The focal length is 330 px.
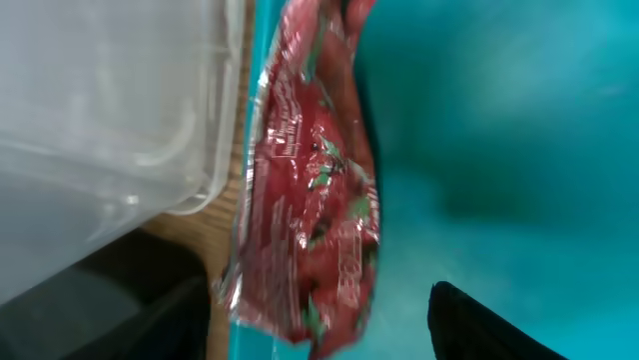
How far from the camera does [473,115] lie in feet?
0.36

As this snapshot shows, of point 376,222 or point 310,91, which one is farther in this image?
point 376,222

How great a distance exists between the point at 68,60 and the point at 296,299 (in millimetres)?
157

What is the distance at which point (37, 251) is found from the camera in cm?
19.6

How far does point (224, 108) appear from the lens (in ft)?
0.44

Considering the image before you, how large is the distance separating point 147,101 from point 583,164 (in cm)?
17.2

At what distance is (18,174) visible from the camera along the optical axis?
0.606 ft

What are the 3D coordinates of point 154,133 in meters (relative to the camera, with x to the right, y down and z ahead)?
(-0.077, -0.022, 0.150)

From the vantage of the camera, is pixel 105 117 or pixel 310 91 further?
pixel 105 117

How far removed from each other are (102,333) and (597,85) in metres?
0.27

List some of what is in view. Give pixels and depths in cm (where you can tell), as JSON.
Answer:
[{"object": "crumpled red wrapper", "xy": [315, 190], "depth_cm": 10.5}, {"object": "clear tub", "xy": [101, 100]}]

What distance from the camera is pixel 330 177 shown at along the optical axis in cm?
10.4

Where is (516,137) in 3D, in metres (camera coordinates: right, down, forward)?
(0.065, -0.014, 0.106)

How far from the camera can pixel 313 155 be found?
3.94 inches

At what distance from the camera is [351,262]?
4.63 inches

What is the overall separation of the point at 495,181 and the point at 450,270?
0.04 m

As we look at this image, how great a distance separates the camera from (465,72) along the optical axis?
0.11 m

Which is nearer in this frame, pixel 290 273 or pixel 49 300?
pixel 290 273
